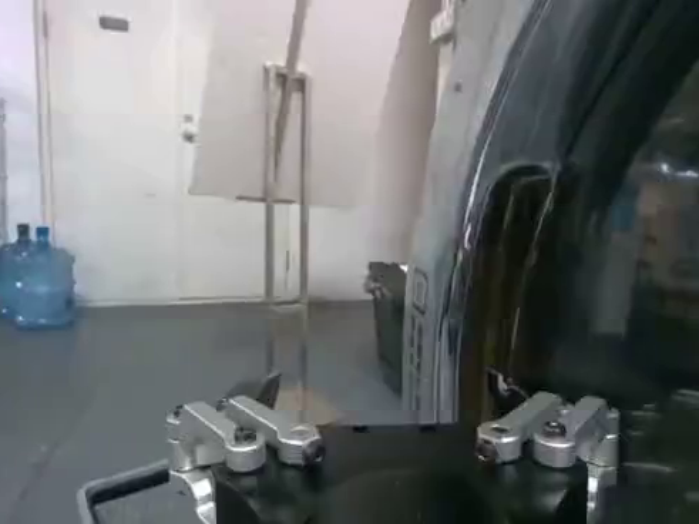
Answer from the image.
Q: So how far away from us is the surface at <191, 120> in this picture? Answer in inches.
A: approximately 119.7 inches
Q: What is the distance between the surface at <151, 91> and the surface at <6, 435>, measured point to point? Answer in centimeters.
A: approximately 225.6 centimeters
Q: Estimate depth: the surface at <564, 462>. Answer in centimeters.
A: approximately 11.1 centimeters
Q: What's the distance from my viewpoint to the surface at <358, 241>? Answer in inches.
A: approximately 132.7 inches
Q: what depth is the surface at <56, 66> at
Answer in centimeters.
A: approximately 277.3 centimeters
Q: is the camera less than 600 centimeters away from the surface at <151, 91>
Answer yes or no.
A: yes
